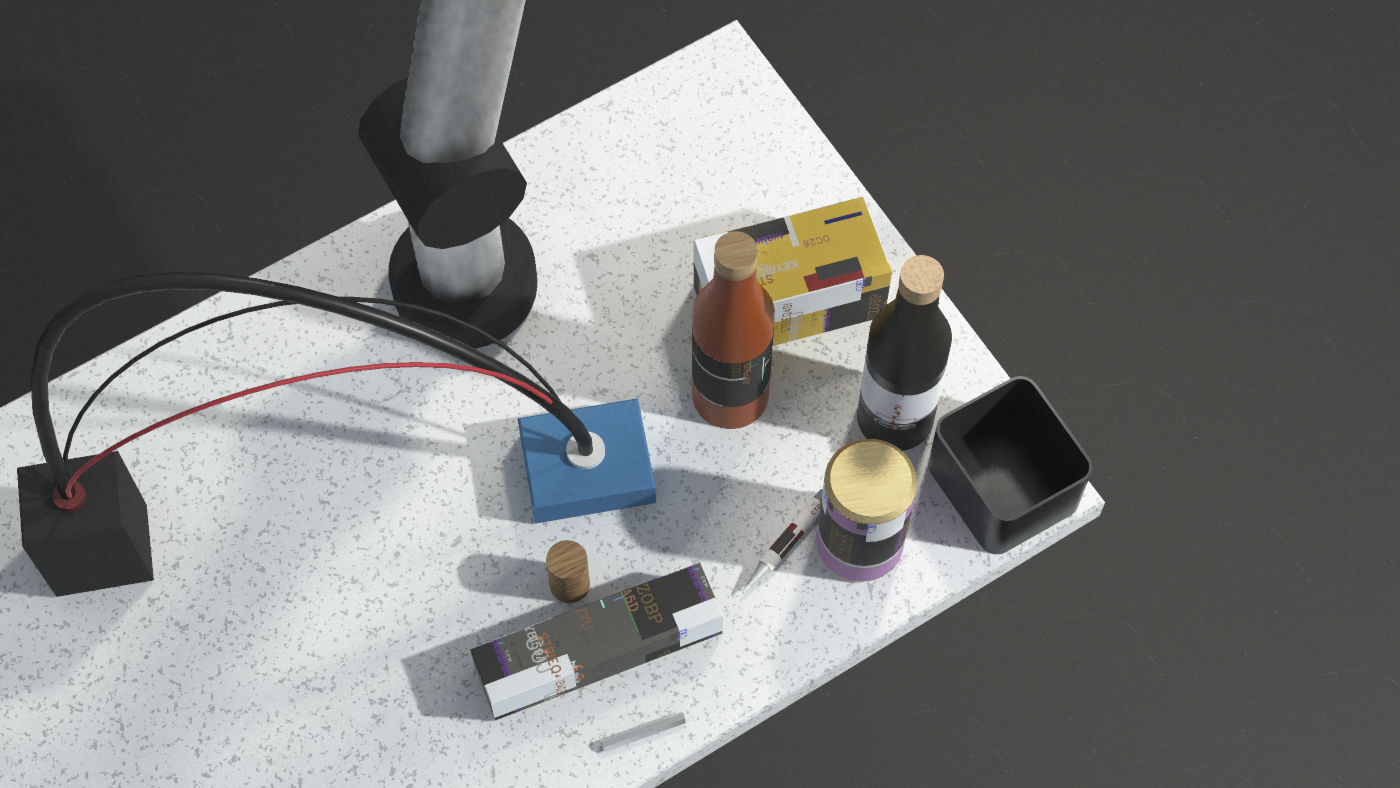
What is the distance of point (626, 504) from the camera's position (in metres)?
1.79

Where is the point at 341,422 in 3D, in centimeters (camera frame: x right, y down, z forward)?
(-27.7, 2.2, 182.9)

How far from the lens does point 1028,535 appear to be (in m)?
1.78

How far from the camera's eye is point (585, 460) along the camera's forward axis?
177.4 cm

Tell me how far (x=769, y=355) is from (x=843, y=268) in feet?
0.34

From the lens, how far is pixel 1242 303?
8.758 ft

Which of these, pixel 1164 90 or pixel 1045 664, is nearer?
pixel 1045 664

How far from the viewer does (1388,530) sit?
2.55 meters

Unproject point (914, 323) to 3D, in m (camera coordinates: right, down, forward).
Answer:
(0.150, -0.049, 1.658)

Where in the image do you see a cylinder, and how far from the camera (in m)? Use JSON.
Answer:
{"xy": [568, 571], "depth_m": 1.722}

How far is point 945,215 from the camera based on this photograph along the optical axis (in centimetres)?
271.7

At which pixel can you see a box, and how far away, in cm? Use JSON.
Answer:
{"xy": [597, 640], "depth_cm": 171.1}

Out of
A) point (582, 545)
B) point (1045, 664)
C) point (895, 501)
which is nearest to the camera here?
point (895, 501)

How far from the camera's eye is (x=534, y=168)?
1928 millimetres

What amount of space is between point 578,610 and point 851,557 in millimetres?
203

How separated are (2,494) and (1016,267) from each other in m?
1.28

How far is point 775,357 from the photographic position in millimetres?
1855

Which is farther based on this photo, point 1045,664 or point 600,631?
point 1045,664

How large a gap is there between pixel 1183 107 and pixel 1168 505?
1.677ft
